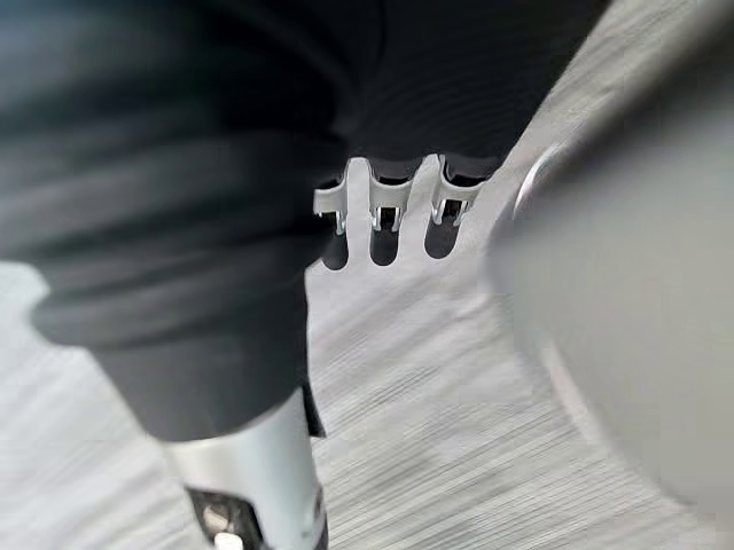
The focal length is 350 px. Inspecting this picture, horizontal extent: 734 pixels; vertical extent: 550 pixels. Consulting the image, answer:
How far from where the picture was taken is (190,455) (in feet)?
0.20

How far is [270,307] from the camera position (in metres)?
0.06

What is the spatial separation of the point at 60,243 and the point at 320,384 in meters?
0.64

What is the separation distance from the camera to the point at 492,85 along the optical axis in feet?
0.23

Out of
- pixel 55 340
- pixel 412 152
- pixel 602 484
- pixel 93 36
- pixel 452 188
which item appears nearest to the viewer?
pixel 93 36

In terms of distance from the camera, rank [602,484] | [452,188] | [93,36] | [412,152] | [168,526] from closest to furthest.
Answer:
[93,36], [412,152], [452,188], [602,484], [168,526]

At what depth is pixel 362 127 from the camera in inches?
2.74

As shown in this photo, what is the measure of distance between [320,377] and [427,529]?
30.2cm

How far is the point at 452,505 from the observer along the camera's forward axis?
55.1cm

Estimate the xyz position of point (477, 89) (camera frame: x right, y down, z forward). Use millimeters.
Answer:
(24, -41, 71)

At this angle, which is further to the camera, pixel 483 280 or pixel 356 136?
pixel 483 280

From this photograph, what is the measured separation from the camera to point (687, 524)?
17.11 inches

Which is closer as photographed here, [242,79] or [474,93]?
[242,79]

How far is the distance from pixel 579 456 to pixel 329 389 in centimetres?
40.1

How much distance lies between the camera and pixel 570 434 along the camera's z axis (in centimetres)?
50.0

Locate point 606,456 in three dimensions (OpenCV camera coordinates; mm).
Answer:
(343, 232, 480)

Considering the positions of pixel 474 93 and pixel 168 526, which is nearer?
pixel 474 93

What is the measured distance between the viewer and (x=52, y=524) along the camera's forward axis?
94.4 cm

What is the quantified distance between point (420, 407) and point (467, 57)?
22.87 inches

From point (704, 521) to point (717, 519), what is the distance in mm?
15

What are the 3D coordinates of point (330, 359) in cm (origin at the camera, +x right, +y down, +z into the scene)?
(-5.1, 13.1, 64.9)

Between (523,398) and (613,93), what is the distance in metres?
0.48

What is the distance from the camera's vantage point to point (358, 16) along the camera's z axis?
0.150 ft
